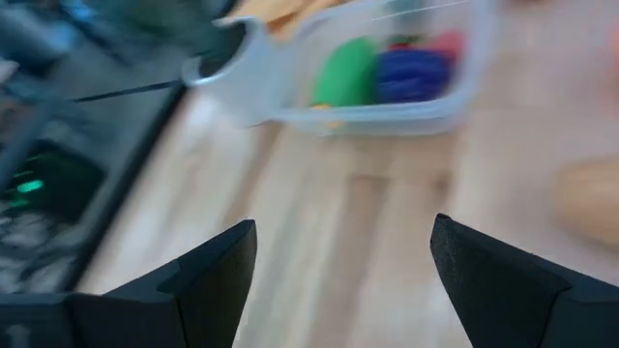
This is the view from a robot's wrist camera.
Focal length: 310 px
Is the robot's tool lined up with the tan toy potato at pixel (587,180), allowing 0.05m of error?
Nope

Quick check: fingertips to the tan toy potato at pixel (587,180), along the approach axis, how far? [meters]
0.044m

